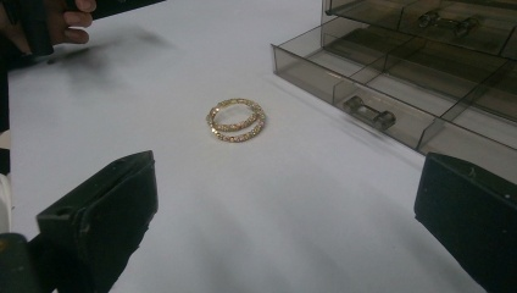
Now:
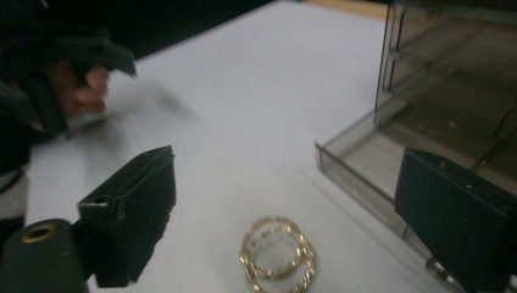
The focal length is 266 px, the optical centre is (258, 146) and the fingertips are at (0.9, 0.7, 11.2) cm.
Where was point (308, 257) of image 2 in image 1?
[260, 118]
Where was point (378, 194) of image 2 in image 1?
[319, 67]
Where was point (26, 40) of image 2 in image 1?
out of view
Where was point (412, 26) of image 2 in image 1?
out of view
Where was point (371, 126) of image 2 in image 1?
[318, 41]
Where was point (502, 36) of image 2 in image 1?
out of view
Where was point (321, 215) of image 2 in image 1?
[273, 97]
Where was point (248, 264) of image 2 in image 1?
[212, 123]
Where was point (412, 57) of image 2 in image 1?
out of view
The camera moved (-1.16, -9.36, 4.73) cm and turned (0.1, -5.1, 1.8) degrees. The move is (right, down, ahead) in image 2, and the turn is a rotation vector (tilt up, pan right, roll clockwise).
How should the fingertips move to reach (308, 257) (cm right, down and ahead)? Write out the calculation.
In image 1: (260, 118)
Lens distortion: small
With the camera's turn undone = (260, 118) rotated by (-0.1, 5.1, -1.8) degrees = (283, 118)
Shift in y = 118 - 257 = -139 px
Pixels from centre = 118 - 146 = -28 px
Depth = (focal length * move down - pixels from centre * move ahead) / shift = (266 * (-9.36) - (-28) * 4.73) / (-139) = (-2489.76 - (-132.44)) / (-139) = -2357.32 / (-139) = 17.0 cm
Right of the camera = (x - centre x) * depth / focal length = (308 - 258) * 17.0 / 266 = 3.2 cm
Down from the camera = (y - centre y) * depth / focal length = (257 - 146) * 17.0 / 266 = 7.1 cm
From the fingertips = (right, down, depth) - fingertips = (3.2, 7.1, 17.0) - (0.9, 0.7, 11.2) = (2.3, 6.4, 5.8) cm
If I closed now, would that point be between the fingertips? no
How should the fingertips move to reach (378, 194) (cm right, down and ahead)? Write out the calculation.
In image 1: (319, 67)
Lens distortion: small
With the camera's turn undone = (319, 67) rotated by (-0.1, 5.1, -1.8) degrees = (342, 63)
Shift in y = 63 - 194 = -131 px
Pixels from centre = 63 - 146 = -83 px
Depth = (focal length * move down - pixels from centre * move ahead) / shift = (266 * (-9.36) - (-83) * 4.73) / (-131) = (-2489.76 - (-392.59)) / (-131) = -2097.17 / (-131) = 16.0 cm
Right of the camera = (x - centre x) * depth / focal length = (378 - 258) * 16.0 / 266 = 7.2 cm
Down from the camera = (y - centre y) * depth / focal length = (194 - 146) * 16.0 / 266 = 2.9 cm
From the fingertips = (right, down, depth) - fingertips = (7.2, 2.9, 16.0) - (0.9, 0.7, 11.2) = (6.3, 2.2, 4.8) cm
If I closed now, would that point be between the fingertips? no
